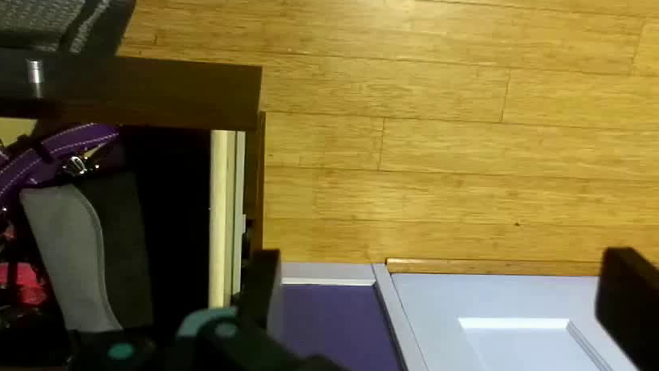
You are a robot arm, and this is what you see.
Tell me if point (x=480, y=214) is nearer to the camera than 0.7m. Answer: No.
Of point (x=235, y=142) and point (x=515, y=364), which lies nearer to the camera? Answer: Point (x=235, y=142).
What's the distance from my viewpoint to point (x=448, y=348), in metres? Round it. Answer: 1.4m.
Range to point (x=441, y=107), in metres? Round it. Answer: 1.5m.
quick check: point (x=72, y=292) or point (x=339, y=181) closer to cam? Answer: Point (x=72, y=292).
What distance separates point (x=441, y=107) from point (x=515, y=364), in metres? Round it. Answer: 0.7m.
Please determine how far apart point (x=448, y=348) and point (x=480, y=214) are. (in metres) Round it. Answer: 0.4m.
